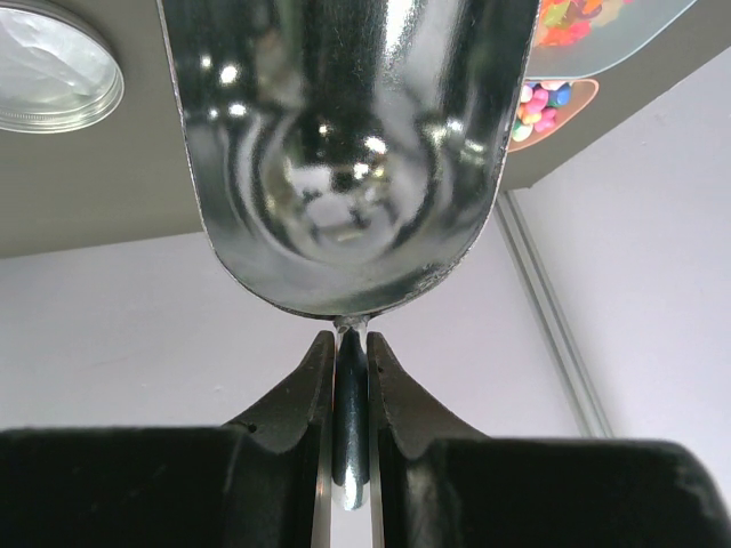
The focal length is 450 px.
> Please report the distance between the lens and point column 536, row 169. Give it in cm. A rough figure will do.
64 cm from the camera.
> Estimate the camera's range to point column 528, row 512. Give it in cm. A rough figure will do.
The camera is 3 cm from point column 528, row 512.
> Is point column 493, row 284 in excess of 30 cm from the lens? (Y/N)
Y
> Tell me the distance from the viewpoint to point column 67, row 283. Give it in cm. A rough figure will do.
Roughly 46 cm from the viewpoint.
